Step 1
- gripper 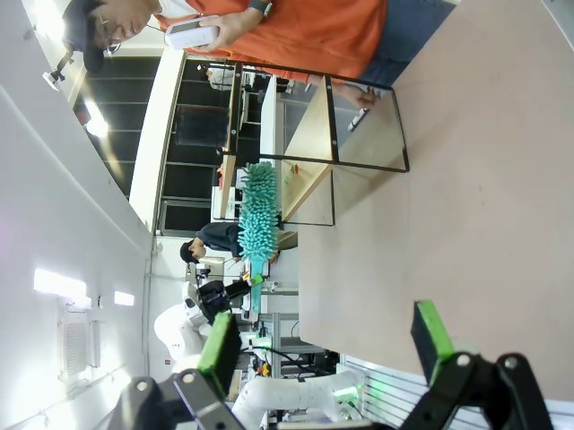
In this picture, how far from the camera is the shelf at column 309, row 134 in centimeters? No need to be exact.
64
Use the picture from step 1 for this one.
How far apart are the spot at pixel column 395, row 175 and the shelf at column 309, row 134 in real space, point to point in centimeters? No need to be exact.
19
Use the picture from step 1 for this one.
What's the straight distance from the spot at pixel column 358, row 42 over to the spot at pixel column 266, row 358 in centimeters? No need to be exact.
244
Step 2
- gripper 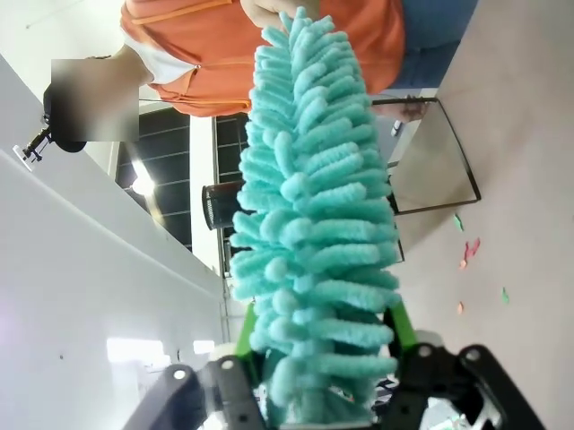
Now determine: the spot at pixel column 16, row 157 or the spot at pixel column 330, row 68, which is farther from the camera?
spot at pixel column 16, row 157
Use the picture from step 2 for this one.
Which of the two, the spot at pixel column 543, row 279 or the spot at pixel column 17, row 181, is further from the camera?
spot at pixel column 17, row 181
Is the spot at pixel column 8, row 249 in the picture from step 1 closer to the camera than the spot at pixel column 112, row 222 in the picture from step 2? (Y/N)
Y
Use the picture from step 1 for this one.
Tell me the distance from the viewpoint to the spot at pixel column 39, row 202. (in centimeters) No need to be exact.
210
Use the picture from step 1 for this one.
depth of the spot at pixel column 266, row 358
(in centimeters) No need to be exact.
256
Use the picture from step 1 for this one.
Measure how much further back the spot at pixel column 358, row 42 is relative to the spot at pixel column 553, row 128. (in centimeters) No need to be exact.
45
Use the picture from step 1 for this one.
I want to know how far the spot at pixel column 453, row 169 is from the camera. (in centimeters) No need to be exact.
45
